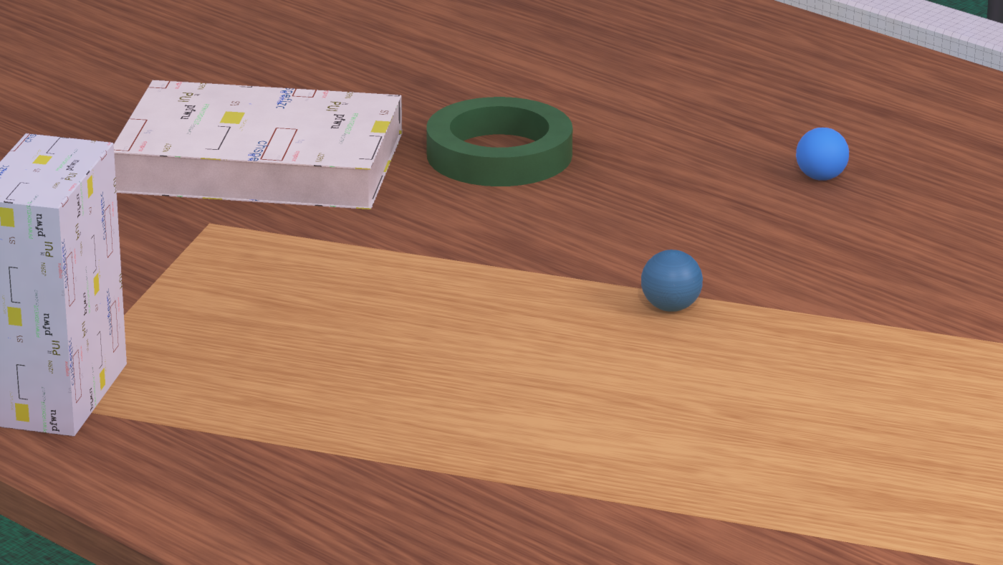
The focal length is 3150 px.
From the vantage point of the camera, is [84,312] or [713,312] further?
[713,312]

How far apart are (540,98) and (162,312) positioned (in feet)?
1.486

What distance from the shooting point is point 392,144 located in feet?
7.944

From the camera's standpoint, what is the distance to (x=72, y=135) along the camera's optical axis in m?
2.448

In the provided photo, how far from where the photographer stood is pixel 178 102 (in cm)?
242.4

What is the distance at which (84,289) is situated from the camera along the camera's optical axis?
2.023 meters

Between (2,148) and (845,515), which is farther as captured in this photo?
(2,148)

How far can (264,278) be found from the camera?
2234 mm

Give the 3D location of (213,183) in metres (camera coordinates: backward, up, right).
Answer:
(-2.345, 0.074, -0.214)

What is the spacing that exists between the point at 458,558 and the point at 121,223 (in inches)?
20.54

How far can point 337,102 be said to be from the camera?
2.423m

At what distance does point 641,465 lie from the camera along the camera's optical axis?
2.005 meters

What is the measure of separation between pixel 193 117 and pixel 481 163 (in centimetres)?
22.5

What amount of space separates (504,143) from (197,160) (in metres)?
0.250

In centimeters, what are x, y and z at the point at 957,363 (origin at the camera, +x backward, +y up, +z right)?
(-212.5, -5.5, 30.7)

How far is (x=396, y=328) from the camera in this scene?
2.169 meters

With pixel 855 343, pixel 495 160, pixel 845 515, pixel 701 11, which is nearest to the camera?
pixel 845 515
